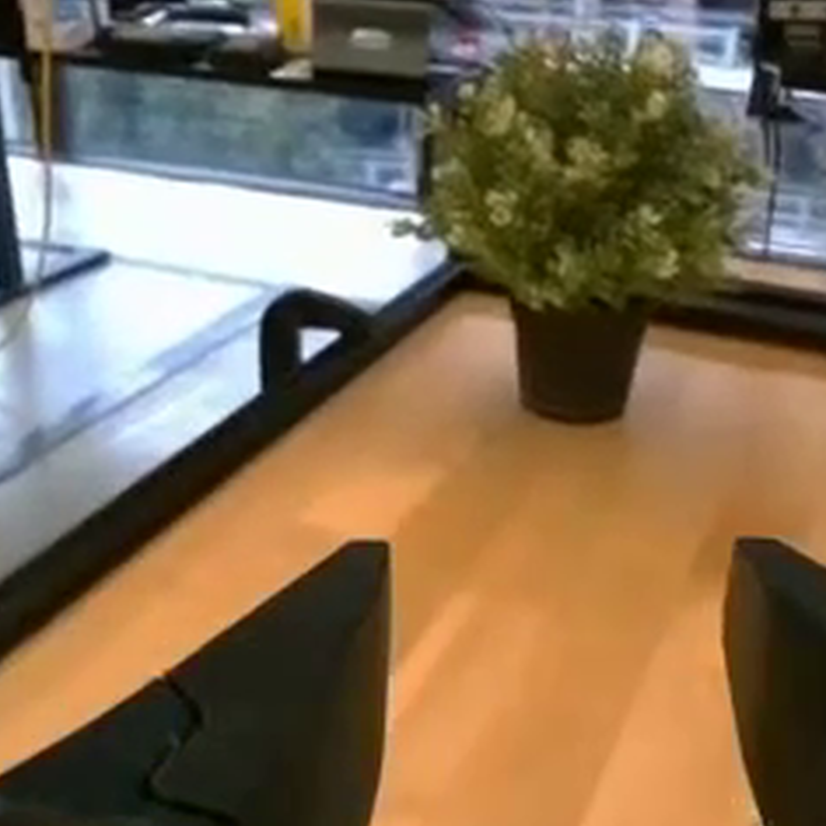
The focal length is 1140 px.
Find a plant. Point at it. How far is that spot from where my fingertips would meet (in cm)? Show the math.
Where the fingertips would meet: pixel (566, 590), depth ≈ 11.0 cm
Plant: pixel (596, 173), depth ≈ 58.0 cm
Ahead = object depth - fingertip depth = 58.0 - 11.0 = 47.0 cm
Right of the fingertips ≈ 5.9 cm
Down from the fingertips ≈ -13.1 cm
Straight-line distance = sqrt(ahead^2 + right^2 + down^2) = sqrt(47.0^2 + 5.9^2 + (-13.1)^2) = 49.1 cm
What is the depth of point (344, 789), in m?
0.086
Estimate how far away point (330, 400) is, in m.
0.685
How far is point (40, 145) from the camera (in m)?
3.668
